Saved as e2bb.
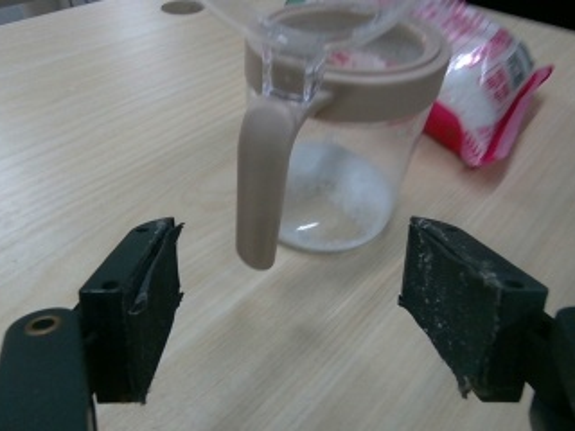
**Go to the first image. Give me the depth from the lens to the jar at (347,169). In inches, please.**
6.3in

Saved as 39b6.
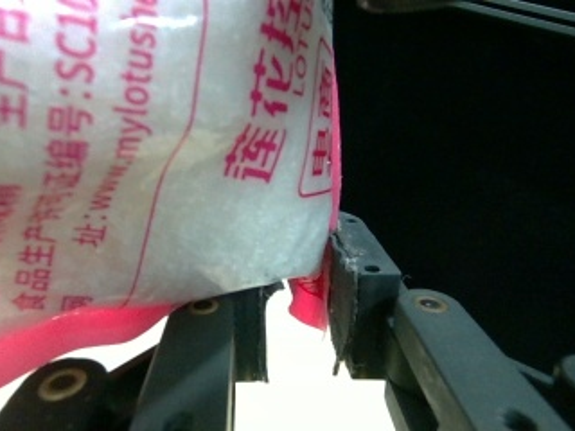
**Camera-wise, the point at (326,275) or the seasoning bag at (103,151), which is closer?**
the seasoning bag at (103,151)

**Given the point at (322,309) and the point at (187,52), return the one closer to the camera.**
the point at (187,52)

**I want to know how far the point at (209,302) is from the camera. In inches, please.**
2.9in

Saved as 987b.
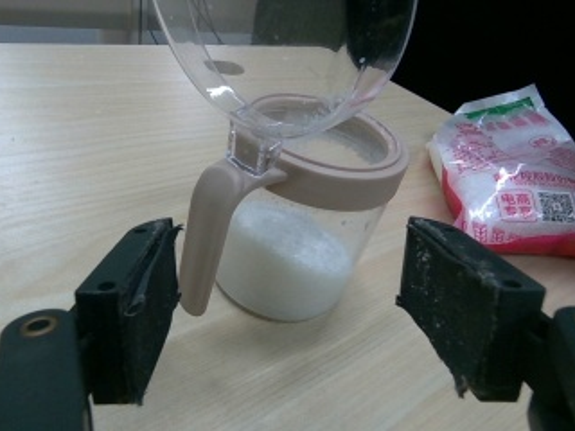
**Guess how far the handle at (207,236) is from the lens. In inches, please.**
5.5in

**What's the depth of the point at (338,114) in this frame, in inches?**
4.2in

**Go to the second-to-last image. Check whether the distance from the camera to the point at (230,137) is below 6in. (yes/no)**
yes

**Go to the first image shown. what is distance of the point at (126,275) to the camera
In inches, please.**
2.7in

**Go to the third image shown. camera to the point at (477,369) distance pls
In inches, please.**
3.0in

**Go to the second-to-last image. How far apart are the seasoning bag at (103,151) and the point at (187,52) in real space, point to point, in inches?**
0.7in

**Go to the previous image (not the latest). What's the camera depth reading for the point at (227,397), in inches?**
2.0in

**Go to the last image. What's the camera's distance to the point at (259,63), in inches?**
4.3in

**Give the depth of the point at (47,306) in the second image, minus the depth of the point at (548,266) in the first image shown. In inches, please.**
-5.6in

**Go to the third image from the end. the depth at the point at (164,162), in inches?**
9.3in

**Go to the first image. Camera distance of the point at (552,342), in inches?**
2.6in

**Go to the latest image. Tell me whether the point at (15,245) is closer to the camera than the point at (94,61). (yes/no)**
yes

